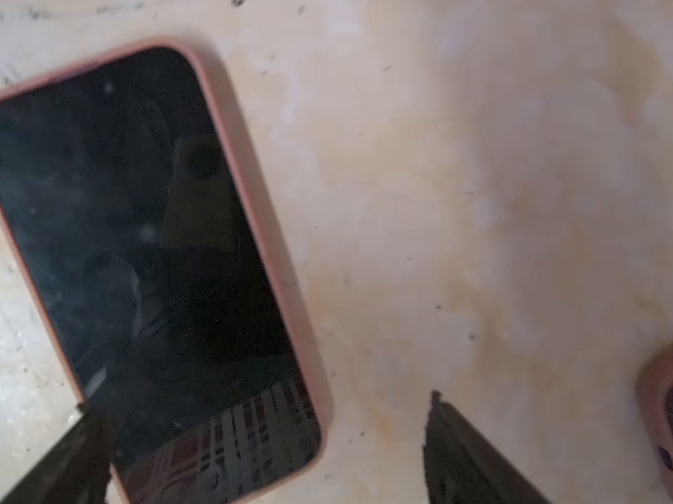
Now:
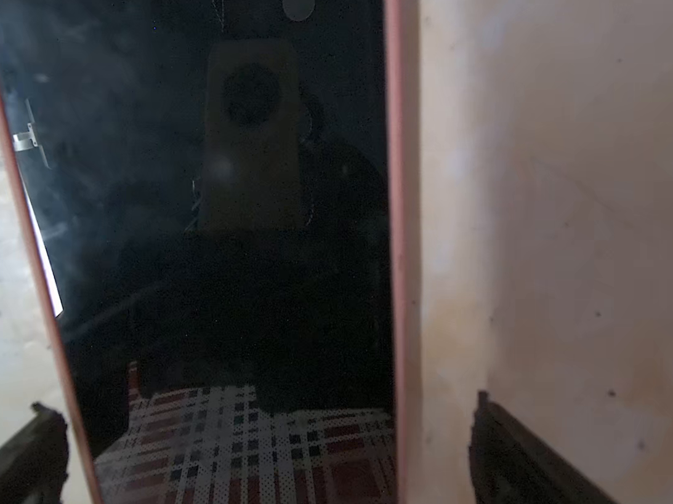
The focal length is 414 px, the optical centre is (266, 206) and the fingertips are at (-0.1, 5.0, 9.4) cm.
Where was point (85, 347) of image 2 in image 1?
[87, 371]
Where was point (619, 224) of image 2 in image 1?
[400, 200]
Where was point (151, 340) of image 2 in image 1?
[128, 351]
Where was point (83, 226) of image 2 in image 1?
[72, 291]
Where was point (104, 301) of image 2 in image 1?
[93, 335]
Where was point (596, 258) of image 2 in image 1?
[395, 224]
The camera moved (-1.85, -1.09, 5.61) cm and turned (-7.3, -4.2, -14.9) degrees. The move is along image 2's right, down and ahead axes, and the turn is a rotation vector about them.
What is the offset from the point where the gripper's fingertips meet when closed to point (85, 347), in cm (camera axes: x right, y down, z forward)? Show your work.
Match in image 1: (87, 371)
Lens distortion: small
Corrected for the turn = (87, 371) rotated by (7.3, 4.2, 14.9) degrees = (100, 265)
Shift in y = 265 - 347 = -82 px
Pixels from centre = 265 - 206 = 59 px
Depth = (focal length * move down - pixels from centre * move ahead) / shift = (414 * (-1.09) - 59 * 5.61) / (-82) = (-451.26 - 330.99) / (-82) = -782.25 / (-82) = 9.5 cm
Right of the camera ≈ -4.2 cm
Down from the camera ≈ 3.0 cm
Offset = (right, down, depth) - fingertips = (-4.2, 3.0, 9.5) - (-0.1, 5.0, 9.4) = (-4.1, -2.0, 0.1) cm
Between the fingers? maybe
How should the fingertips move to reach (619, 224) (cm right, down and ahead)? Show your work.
Match in image 1: (400, 200)
Lens distortion: small
Corrected for the turn = (400, 200) rotated by (7.3, 4.2, 14.9) degrees = (439, 187)
Shift in x = 439 - 619 = -180 px
Pixels from centre = 439 - 266 = 173 px
Depth = (focal length * move right - pixels from centre * move ahead) / shift = (414 * (-1.85) - 173 * 5.61) / (-180) = (-765.9 - 970.53) / (-180) = -1736.43 / (-180) = 9.6 cm
Right of the camera = (x - centre x) * depth / focal length = (619 - 266) * 9.6 / 414 = 8.2 cm
Down from the camera = (y - centre y) * depth / focal length = (224 - 206) * 9.6 / 414 = 0.4 cm
Offset = (right, down, depth) - fingertips = (8.2, 0.4, 9.6) - (-0.1, 5.0, 9.4) = (8.3, -4.6, 0.2) cm
Between the fingers? no
